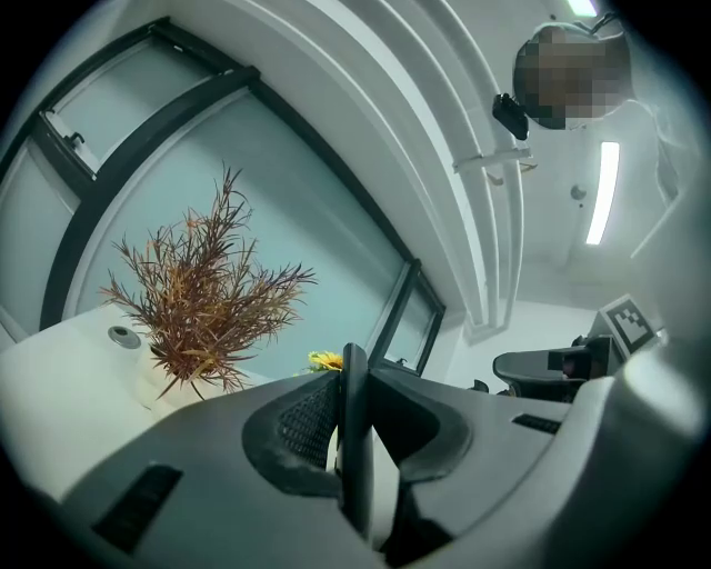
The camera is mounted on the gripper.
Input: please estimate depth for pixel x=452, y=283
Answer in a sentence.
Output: It's roughly 139 cm from the lens.
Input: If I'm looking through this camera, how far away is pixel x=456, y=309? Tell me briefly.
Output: Close to 178 cm.
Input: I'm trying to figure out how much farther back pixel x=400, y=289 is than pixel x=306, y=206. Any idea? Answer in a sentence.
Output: Pixel x=400, y=289 is farther by 51 cm.
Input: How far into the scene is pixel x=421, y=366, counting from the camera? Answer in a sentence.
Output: I'd say 166 cm.
